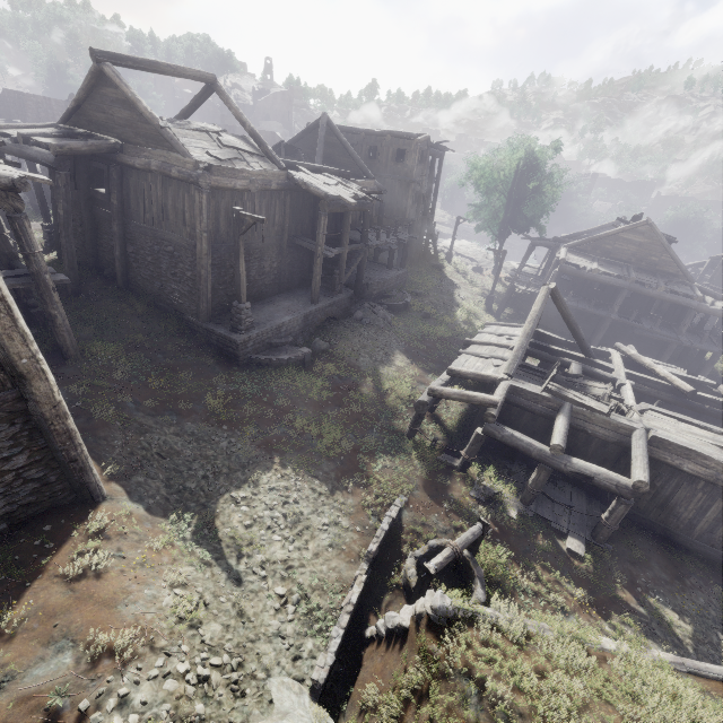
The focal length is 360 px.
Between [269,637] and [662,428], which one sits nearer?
[269,637]

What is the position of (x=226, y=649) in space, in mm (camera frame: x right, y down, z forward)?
(-2401, 5114, 6430)

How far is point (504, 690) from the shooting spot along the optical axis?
16.6 feet

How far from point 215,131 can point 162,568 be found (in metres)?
15.7

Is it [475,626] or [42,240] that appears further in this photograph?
[42,240]

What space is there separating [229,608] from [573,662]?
20.5 feet

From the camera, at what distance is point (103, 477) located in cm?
843

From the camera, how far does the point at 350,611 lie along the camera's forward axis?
24.9 feet

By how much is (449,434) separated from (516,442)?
349 centimetres

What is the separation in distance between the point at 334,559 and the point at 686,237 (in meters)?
79.8

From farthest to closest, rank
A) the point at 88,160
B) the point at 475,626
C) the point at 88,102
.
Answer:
1. the point at 88,160
2. the point at 88,102
3. the point at 475,626

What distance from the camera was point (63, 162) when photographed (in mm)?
13398

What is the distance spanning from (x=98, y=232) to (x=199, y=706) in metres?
18.6

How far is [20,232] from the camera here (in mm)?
9172

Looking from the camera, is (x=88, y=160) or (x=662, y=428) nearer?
(x=662, y=428)

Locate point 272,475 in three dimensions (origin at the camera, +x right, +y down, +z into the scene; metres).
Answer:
(-2.75, 3.52, 11.20)

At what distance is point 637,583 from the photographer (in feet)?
35.3

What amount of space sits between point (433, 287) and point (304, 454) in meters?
21.7

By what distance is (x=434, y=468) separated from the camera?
13211 mm

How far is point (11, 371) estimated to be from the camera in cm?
586

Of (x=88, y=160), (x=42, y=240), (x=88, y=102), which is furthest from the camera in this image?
(x=42, y=240)

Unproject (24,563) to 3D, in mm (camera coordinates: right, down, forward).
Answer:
(-5739, 3432, 6152)

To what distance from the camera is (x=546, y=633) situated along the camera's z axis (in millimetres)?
6008
